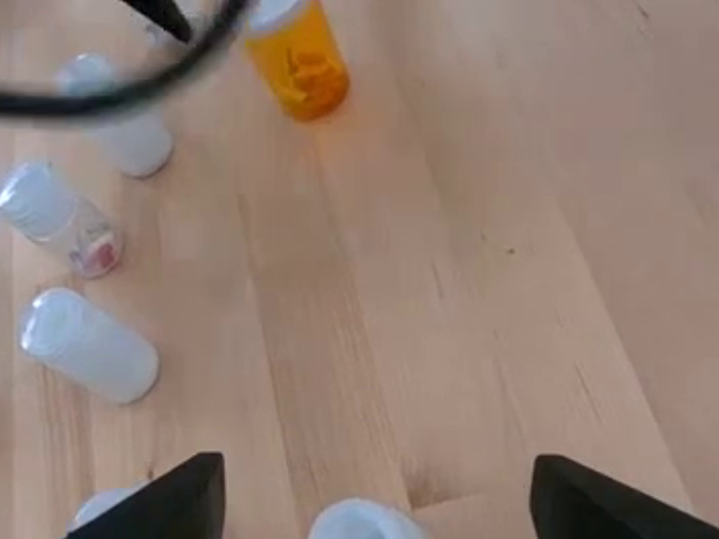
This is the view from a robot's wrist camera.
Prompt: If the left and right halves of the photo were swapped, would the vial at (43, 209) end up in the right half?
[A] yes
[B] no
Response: [A]

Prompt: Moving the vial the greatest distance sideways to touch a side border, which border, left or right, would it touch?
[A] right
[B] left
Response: [A]

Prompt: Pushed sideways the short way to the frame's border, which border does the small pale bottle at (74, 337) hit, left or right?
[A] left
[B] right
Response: [A]

